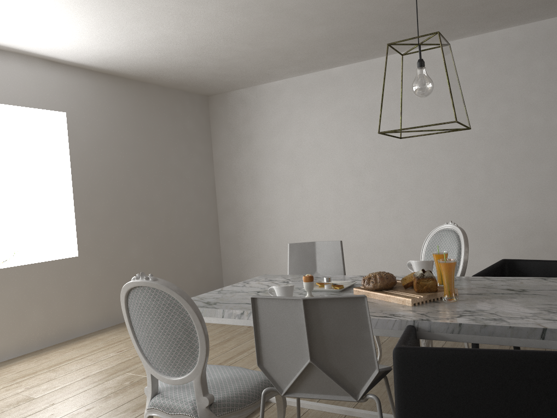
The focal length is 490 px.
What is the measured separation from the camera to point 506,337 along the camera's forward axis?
59.8 inches

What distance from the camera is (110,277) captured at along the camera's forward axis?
14.9 feet

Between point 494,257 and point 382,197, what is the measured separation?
1175 mm

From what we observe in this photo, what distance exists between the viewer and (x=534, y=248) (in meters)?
4.22

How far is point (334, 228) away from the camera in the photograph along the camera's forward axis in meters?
5.18

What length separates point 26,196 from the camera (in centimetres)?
430

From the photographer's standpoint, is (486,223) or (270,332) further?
(486,223)

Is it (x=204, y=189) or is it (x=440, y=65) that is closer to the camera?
(x=440, y=65)

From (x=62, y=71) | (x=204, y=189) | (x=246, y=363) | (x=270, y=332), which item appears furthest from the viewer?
(x=204, y=189)

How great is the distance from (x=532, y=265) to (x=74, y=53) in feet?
12.2

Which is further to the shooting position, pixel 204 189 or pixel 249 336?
pixel 204 189

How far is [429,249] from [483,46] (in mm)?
2418

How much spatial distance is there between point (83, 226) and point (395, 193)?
2954 mm

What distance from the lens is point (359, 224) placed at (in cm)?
503

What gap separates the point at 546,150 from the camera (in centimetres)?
413

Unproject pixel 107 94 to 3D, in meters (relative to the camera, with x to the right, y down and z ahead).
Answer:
(-1.63, -1.09, 4.63)

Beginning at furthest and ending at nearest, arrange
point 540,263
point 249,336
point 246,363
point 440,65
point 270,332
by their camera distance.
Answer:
1. point 440,65
2. point 249,336
3. point 246,363
4. point 540,263
5. point 270,332

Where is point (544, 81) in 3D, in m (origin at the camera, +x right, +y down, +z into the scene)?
(2.26, -1.08, 4.11)

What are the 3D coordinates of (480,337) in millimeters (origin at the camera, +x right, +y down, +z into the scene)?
(648, 414, 1559)

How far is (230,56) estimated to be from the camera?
441 centimetres

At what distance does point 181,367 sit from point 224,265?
14.2 feet

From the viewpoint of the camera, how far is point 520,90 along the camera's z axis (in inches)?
166

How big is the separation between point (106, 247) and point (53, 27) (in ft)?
6.48
